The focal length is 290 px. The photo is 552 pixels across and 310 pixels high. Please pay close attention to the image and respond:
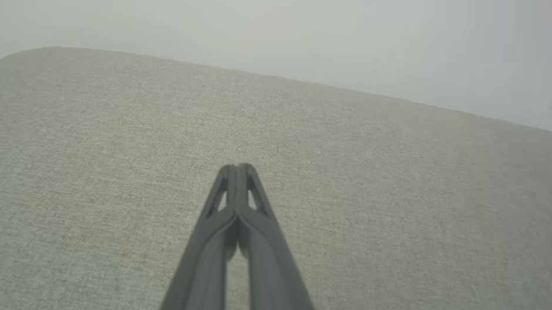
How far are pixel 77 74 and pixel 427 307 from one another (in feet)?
1.467

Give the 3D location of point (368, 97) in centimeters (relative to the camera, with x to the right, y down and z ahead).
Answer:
(14.5, -9.1, 46.4)

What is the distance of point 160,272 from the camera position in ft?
0.586

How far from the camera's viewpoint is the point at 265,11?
23.36 inches

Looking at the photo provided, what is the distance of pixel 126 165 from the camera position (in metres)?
0.236

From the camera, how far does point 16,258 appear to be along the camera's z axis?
0.533ft

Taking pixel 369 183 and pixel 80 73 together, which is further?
pixel 80 73

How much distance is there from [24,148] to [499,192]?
46.2cm

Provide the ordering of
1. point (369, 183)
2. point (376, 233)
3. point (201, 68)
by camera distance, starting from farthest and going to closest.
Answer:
point (201, 68), point (369, 183), point (376, 233)

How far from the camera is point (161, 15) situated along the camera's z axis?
593 mm

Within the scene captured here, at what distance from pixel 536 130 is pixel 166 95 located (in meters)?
0.590

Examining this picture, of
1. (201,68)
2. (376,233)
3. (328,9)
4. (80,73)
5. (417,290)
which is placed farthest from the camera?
(328,9)

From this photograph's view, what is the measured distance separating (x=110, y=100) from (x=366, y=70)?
554 mm

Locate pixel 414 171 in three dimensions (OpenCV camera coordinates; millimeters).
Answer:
(143, 17, 309)

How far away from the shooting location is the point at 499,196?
1.003ft

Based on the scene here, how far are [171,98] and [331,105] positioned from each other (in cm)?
21.6

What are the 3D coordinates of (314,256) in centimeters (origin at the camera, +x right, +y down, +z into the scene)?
(2.8, 7.4, 21.1)

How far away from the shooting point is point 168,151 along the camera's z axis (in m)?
0.260

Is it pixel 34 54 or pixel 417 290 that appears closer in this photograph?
pixel 417 290

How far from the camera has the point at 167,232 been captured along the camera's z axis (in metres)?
0.198

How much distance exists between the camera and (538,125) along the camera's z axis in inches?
30.08

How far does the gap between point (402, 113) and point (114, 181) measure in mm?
387

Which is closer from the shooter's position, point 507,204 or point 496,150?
point 507,204
